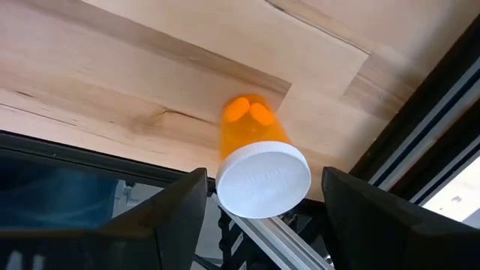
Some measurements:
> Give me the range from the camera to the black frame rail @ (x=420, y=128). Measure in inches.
around 7.0 in
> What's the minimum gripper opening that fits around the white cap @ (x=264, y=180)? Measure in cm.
around 4.5 cm
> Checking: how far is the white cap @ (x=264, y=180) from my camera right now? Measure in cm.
around 11.4 cm
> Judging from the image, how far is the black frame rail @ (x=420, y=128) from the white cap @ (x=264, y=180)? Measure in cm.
around 13.8 cm
